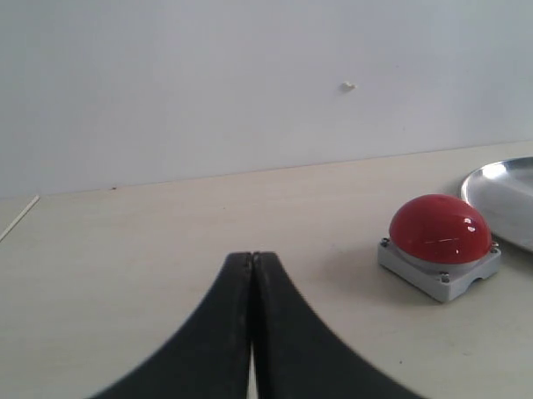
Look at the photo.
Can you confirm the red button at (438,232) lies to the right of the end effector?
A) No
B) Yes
B)
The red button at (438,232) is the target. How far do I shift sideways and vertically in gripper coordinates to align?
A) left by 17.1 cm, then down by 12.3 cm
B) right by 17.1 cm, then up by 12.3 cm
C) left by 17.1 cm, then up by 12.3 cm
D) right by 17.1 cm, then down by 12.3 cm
D)
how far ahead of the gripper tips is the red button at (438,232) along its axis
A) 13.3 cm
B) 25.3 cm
B)
